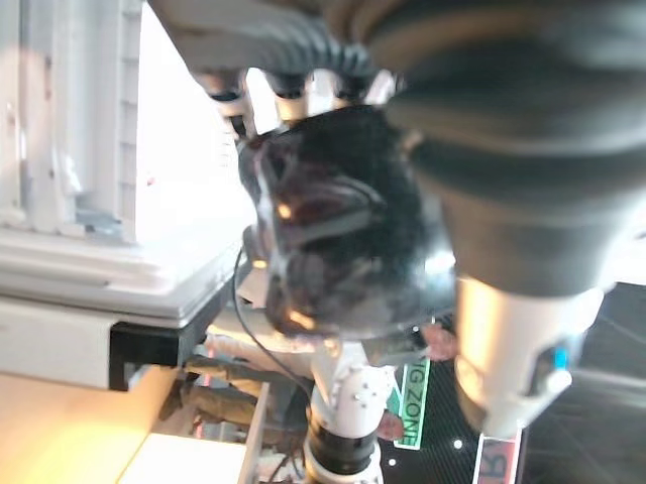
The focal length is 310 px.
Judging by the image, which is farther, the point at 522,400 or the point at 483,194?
the point at 522,400

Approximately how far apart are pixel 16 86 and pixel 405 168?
296 millimetres

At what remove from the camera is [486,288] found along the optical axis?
2.89 inches

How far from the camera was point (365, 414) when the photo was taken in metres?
0.262

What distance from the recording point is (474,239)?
6.8 cm

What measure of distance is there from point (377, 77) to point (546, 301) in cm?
9.9

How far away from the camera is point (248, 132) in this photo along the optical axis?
14.7 cm

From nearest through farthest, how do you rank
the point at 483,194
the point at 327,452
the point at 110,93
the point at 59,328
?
the point at 483,194, the point at 59,328, the point at 110,93, the point at 327,452

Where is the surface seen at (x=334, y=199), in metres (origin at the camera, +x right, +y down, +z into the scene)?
(0.001, -0.019, 0.098)

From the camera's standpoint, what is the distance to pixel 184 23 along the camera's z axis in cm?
7.7

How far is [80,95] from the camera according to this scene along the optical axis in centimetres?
22.8

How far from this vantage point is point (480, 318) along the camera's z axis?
7.9 centimetres

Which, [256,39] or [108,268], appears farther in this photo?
[108,268]

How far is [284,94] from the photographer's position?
12.9 centimetres

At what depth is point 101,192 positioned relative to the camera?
0.241 m

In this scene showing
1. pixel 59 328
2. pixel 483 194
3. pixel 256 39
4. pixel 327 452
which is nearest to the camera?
pixel 483 194

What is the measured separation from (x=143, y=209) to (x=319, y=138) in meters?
0.198

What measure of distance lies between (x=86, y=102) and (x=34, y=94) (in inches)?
1.41

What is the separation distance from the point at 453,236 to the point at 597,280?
0.093 feet

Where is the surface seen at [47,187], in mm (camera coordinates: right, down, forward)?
(-215, -55, 239)

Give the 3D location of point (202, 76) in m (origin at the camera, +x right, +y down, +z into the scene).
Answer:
(-0.041, -0.059, 0.101)

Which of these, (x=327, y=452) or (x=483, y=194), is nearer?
(x=483, y=194)

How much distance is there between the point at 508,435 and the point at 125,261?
0.767ft
